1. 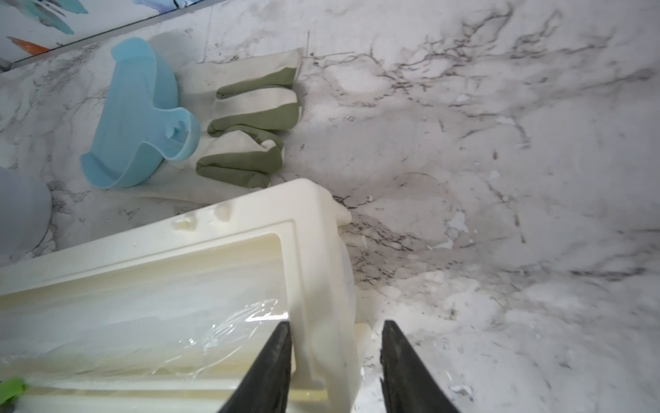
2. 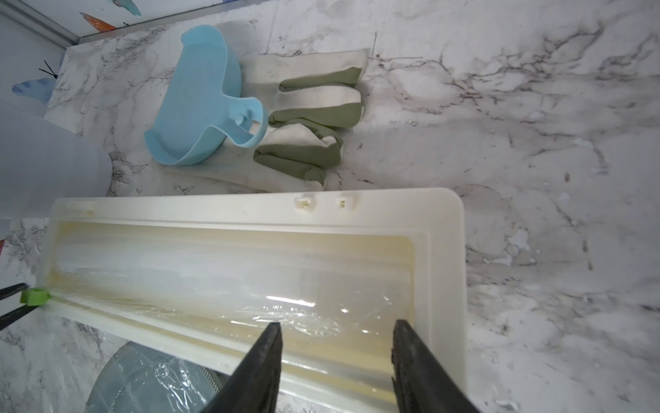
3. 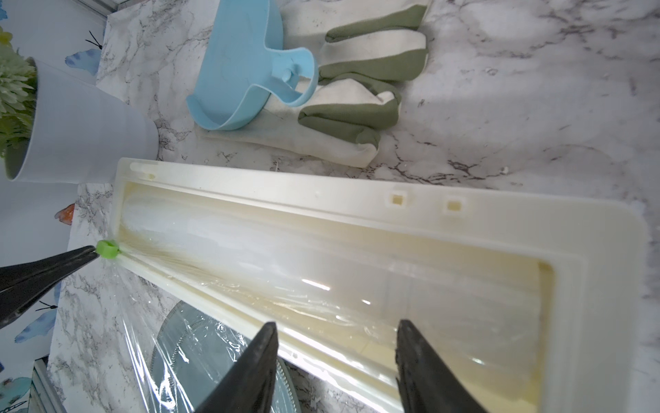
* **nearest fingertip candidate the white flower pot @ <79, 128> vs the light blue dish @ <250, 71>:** the light blue dish
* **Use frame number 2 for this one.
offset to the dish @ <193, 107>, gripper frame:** 162 millimetres to the left, 63 millimetres up and 221 millimetres forward
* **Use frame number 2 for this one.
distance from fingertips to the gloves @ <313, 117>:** 165 millimetres
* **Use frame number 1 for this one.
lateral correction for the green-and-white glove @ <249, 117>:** 72 millimetres to the left
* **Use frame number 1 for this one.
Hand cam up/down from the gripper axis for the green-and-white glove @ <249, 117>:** up
